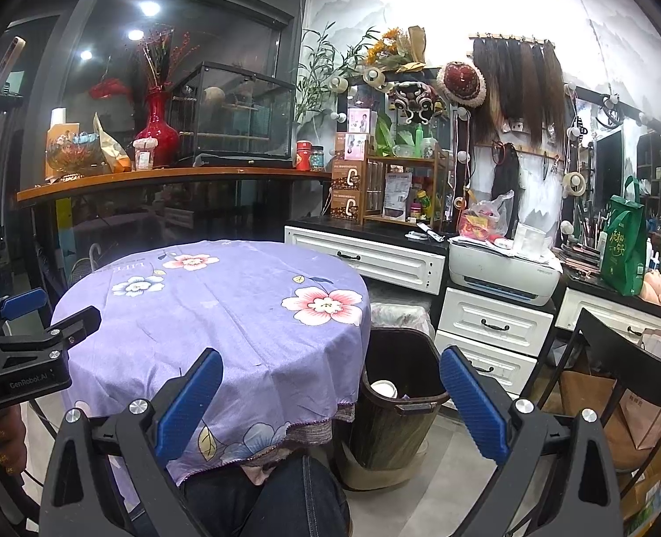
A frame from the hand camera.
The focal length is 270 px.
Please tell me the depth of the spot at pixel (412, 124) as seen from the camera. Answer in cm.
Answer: 111.9 centimetres
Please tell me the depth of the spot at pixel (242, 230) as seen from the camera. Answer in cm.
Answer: 189.3 centimetres
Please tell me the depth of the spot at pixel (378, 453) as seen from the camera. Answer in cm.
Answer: 54.5 centimetres
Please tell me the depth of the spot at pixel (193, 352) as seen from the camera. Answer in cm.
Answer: 31.6 centimetres
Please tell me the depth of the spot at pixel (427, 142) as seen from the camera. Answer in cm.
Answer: 97.1 centimetres
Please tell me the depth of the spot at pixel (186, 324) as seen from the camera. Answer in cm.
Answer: 38.1 centimetres
